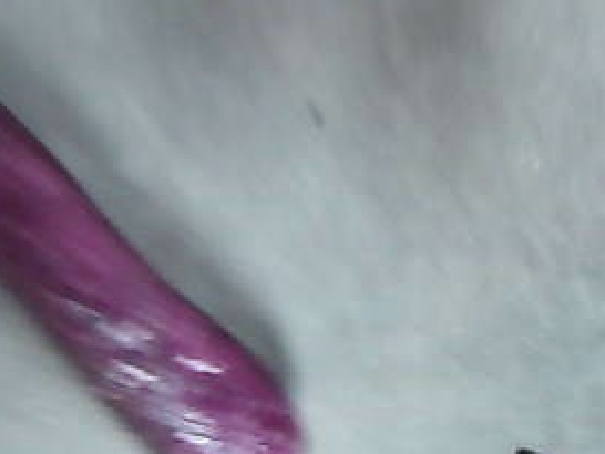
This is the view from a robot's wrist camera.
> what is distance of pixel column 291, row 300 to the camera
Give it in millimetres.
around 291 millimetres
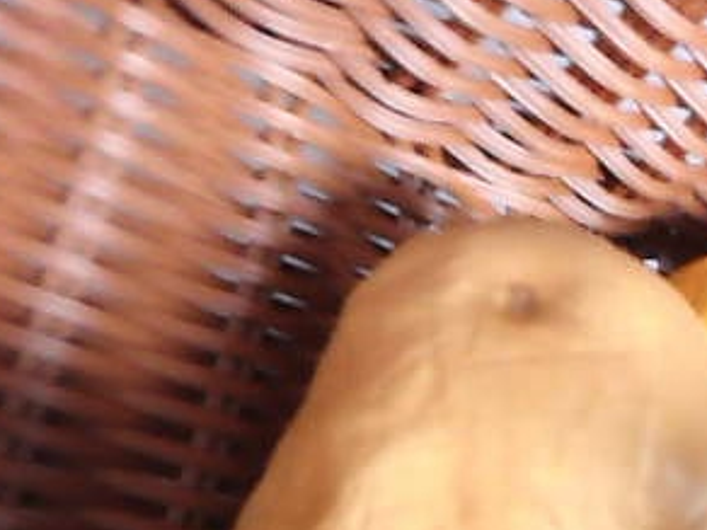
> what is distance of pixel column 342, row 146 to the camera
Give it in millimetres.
around 170 millimetres
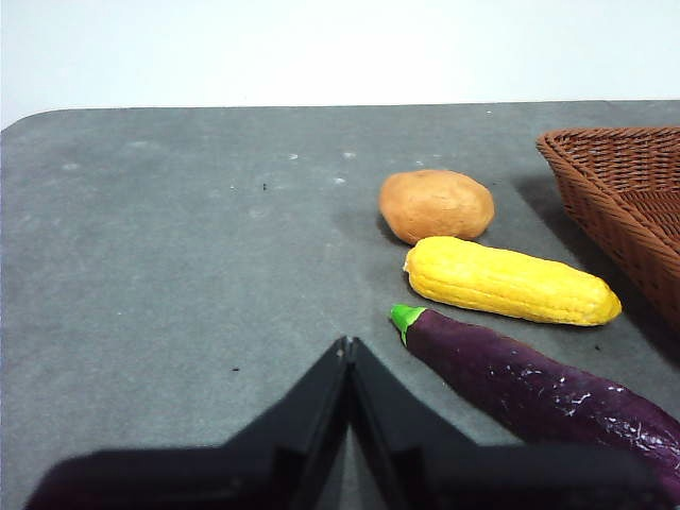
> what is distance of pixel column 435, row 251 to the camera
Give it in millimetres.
around 318 millimetres
